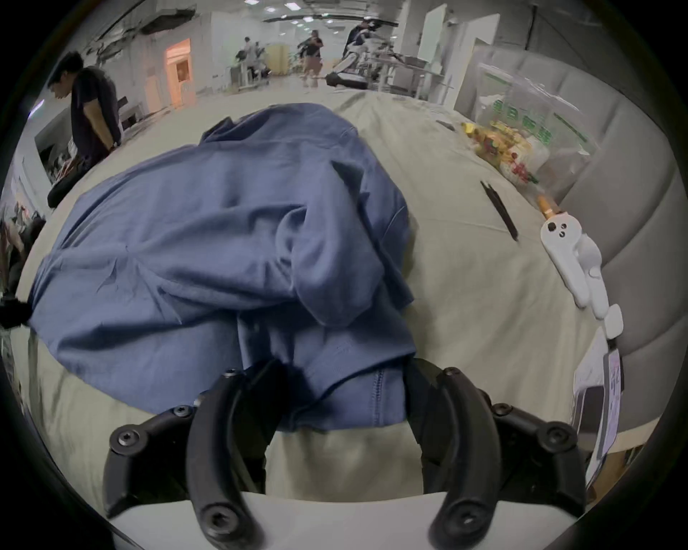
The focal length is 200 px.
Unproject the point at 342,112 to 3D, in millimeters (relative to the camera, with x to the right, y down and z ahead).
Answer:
(-3, -332, 328)

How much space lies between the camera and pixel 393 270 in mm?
136

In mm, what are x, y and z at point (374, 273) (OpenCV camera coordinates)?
(16, -1, 107)

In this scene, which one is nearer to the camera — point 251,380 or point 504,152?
point 251,380

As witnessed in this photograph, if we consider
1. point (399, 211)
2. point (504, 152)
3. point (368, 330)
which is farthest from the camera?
point (504, 152)

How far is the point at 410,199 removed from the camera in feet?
0.608

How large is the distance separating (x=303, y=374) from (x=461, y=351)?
0.334 ft

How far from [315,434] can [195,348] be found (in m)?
0.092

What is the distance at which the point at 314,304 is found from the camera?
10.0cm

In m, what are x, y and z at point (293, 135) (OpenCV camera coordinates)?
(-0.067, -0.184, 0.223)

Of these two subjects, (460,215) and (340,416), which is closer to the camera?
(340,416)

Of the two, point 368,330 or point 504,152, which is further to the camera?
point 504,152

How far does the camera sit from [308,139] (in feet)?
0.726

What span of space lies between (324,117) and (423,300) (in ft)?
0.936

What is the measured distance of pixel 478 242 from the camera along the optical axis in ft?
0.546

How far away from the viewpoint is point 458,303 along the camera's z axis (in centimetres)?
13.2

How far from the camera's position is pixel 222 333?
0.375 ft

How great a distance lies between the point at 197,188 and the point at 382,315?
226 mm

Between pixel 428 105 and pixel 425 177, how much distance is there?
1.938ft

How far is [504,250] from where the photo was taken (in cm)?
16.6

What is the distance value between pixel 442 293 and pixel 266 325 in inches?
4.82

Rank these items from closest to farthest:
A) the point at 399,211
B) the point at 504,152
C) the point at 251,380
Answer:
the point at 251,380, the point at 399,211, the point at 504,152

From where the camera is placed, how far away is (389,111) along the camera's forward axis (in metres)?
0.363
